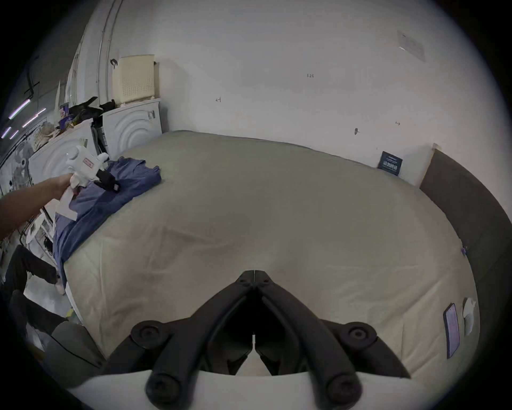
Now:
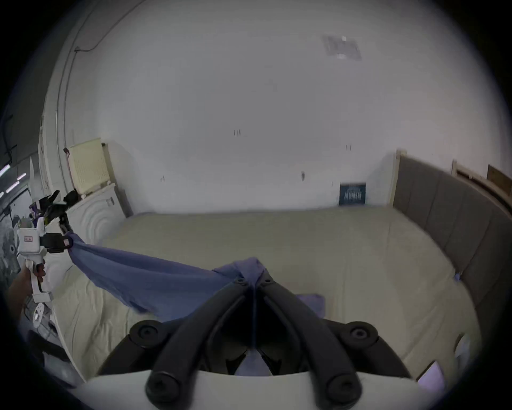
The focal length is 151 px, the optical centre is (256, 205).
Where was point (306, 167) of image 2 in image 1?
[360, 125]
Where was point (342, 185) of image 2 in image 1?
[384, 152]
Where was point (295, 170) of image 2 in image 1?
[351, 124]
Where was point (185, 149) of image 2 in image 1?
[254, 76]
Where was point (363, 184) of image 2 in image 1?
[400, 159]
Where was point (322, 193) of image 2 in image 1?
[367, 152]
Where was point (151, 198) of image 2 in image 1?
[197, 117]
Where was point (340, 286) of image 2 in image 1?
[386, 209]
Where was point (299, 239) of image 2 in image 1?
[350, 173]
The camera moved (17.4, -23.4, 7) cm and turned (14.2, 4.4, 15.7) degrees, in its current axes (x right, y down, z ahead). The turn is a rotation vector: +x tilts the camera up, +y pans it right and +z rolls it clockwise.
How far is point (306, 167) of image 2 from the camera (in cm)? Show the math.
Same point in image 1: (360, 125)
Lens distortion: too large to triangulate
Depth by eye ~ 78.4 cm
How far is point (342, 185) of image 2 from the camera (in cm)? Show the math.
Same point in image 1: (384, 152)
Lens distortion: too large to triangulate
Depth by eye ~ 78.3 cm
